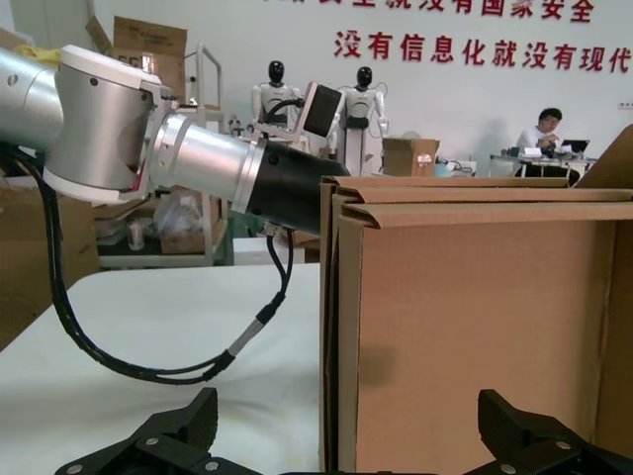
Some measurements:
Along the viewing direction, how far away is point (x=284, y=312) in m?

0.60 m.

farther from camera: point (x=17, y=299) than point (x=167, y=179)? Yes or no?

Yes.

How far back from the lens is point (x=498, y=147) in m?

4.58 m.

